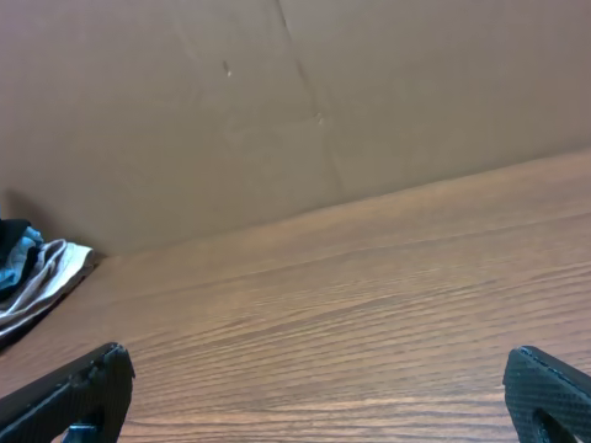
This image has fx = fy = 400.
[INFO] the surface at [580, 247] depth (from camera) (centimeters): 37
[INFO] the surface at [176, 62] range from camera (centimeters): 58
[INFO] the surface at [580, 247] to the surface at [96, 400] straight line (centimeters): 42
